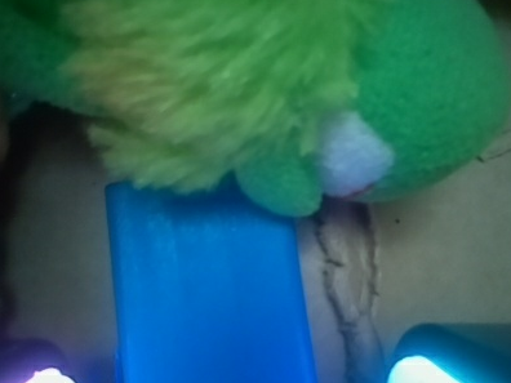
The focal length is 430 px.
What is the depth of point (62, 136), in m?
0.091
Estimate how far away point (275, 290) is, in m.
0.070
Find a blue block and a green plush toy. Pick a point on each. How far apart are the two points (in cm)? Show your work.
Blue block: pixel (216, 342), depth ≈ 7.0 cm
Green plush toy: pixel (247, 39), depth ≈ 4.2 cm
Difference in the image plane ≈ 3.9 cm
Depth difference = 7.0 − 4.2 = 2.8 cm
Total distance = √(difference in the image plane² + depth difference²) = √(3.9² + 2.8²) = 4.8 cm
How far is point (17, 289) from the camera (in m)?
0.090
